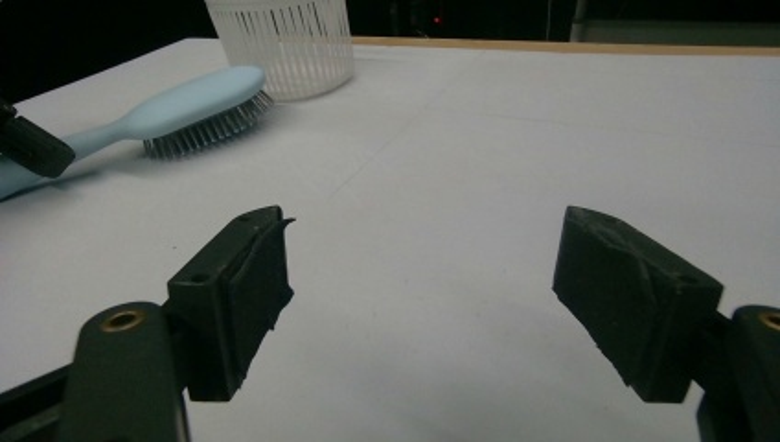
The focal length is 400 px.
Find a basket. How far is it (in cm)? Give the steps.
Location: (286, 35)
Opposite edges: (225, 50), (352, 50)
Size in the image = 352 - 225 = 127 px
True size ≈ 11.6 cm
Distance = focal length * true size / size in the image = 400 * 11.6 / 127 = 36.5 cm
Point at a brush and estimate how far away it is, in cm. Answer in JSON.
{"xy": [210, 109], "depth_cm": 30.8}
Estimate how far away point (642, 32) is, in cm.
139.9
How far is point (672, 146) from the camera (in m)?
0.244
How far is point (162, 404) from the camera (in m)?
0.048
